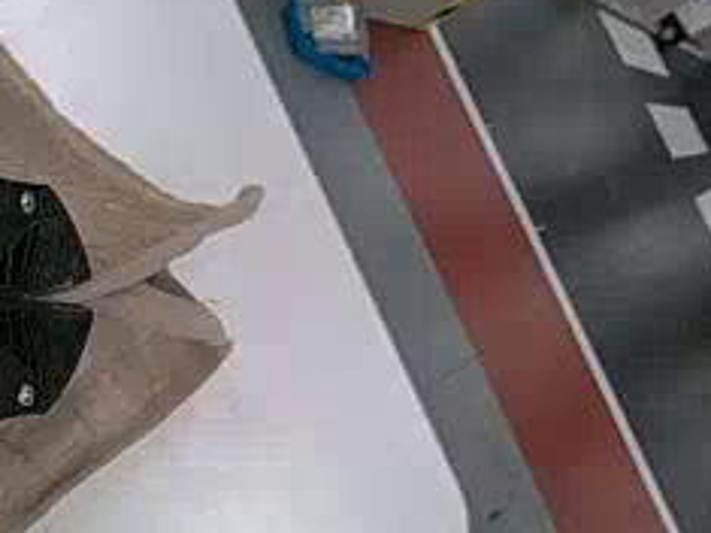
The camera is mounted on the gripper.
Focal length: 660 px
Is it more than 3 m from the camera to pixel <352, 168>? (Y/N) N
Is it more than 0.19 m from the camera to pixel <71, 59>? (Y/N) Y
Is it more than 0.8 m from the camera to pixel <231, 101>? (Y/N) N
Is it more than 3 m from the camera to pixel <349, 25>? (Y/N) N
Is it more than 0.17 m from the camera to pixel <31, 25>? (Y/N) Y
Is it more than 2 m from the camera to pixel <506, 280>? (Y/N) Y
how far apart pixel <349, 25> and pixel <231, 101>
Use m. A rough figure will do. 1.8 m
Tell me how far into the scene pixel <591, 374> sits, measured from the camera. Use m. A rough figure will do. 2.9 m
